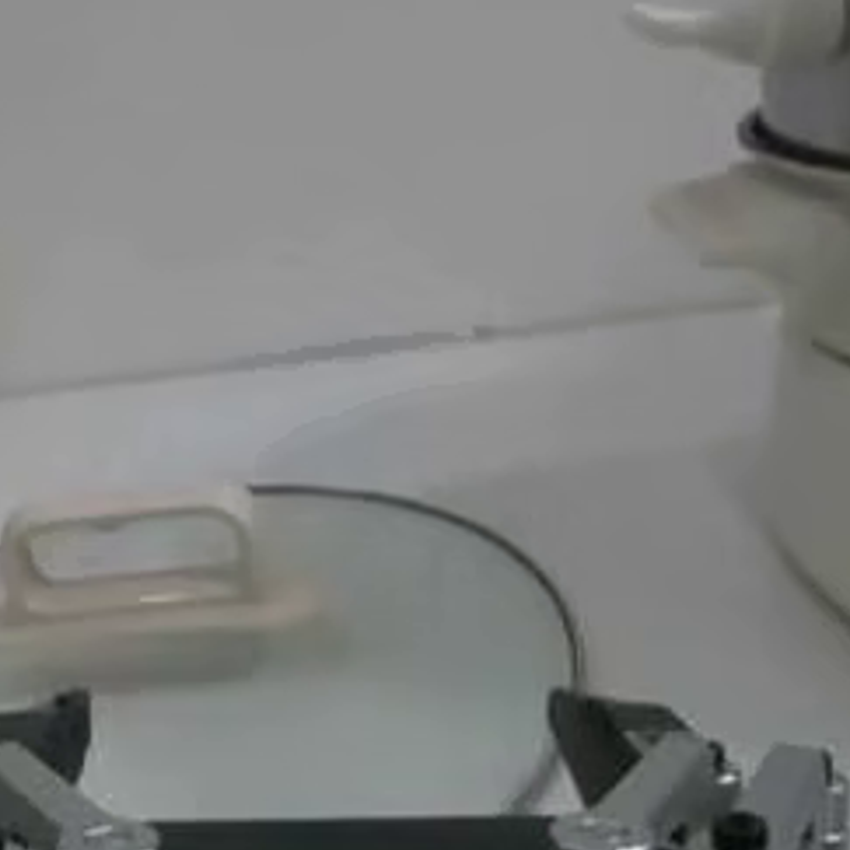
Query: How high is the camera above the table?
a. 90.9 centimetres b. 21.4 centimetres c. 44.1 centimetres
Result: b
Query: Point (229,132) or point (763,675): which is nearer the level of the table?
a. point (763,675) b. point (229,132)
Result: a
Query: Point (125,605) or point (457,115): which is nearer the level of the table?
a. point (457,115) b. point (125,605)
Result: b
